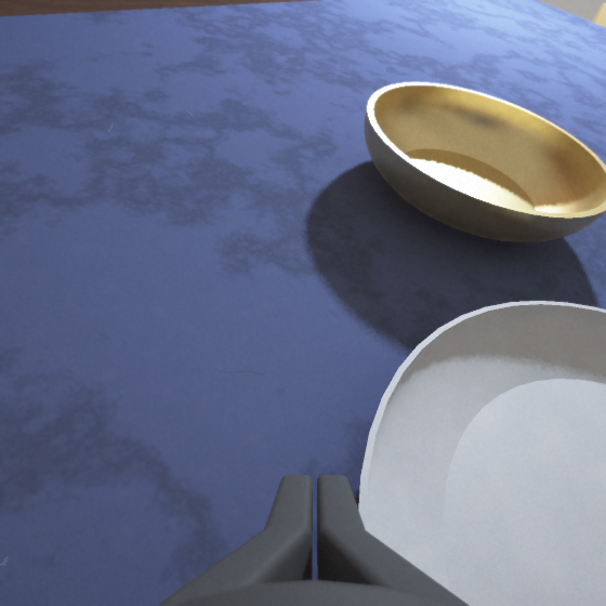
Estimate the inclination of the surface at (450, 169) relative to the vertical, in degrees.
90°

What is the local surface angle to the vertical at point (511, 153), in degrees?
49°

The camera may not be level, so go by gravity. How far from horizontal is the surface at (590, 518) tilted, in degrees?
0°

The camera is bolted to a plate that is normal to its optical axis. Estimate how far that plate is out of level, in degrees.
45°

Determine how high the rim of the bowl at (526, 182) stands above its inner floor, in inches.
1.3 in

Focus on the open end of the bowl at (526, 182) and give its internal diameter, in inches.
5.6 in

